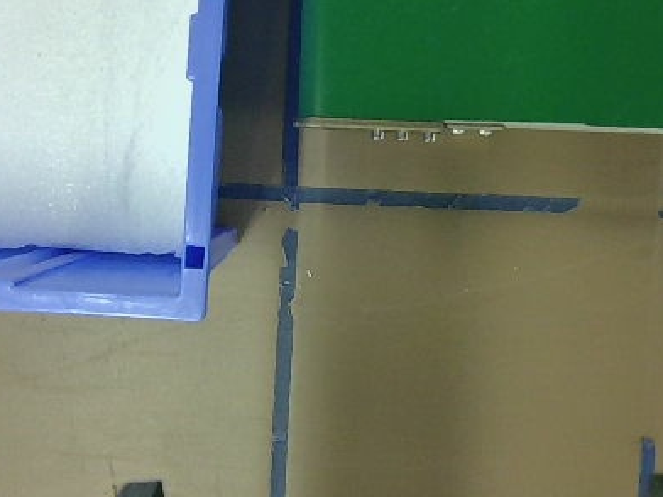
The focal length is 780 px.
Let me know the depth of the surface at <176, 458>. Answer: 0.502 m
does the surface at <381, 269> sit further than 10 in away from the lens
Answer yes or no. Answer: yes
